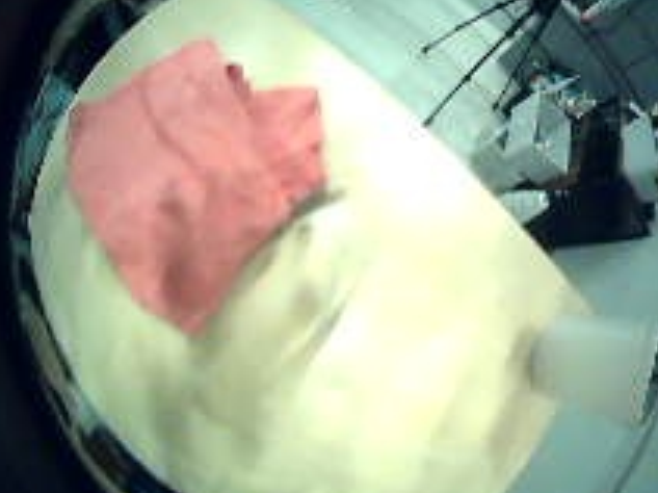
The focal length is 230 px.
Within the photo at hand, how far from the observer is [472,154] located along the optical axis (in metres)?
1.086

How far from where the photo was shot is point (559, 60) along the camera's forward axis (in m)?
0.733

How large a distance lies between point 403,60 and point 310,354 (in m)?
1.589

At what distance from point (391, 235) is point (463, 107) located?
54.89 inches

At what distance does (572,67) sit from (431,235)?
187.5cm

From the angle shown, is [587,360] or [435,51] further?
[435,51]

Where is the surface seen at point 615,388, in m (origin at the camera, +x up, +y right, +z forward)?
(-0.212, 0.327, 0.117)

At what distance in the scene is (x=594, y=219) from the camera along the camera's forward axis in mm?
602

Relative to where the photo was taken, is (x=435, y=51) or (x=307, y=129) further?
(x=435, y=51)

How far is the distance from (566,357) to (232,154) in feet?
1.662

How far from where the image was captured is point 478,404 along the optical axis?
0.276 m

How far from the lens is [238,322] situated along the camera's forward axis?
0.280m

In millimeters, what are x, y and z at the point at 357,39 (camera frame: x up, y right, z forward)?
(1255, 47, 1140)

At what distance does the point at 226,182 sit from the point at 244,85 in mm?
135

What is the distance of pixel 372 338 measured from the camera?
283 mm

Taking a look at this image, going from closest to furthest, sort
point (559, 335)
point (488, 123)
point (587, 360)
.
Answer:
1. point (587, 360)
2. point (559, 335)
3. point (488, 123)

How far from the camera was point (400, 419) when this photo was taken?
27.4 cm

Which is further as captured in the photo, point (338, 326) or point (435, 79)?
point (435, 79)

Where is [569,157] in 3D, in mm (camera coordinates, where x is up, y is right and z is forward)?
(462, 1196, 709)

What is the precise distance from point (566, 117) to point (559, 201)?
633 millimetres

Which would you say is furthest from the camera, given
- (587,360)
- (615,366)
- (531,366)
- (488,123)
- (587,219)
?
(488,123)

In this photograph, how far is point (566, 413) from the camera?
43.7 centimetres

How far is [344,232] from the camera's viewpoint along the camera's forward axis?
0.290 m
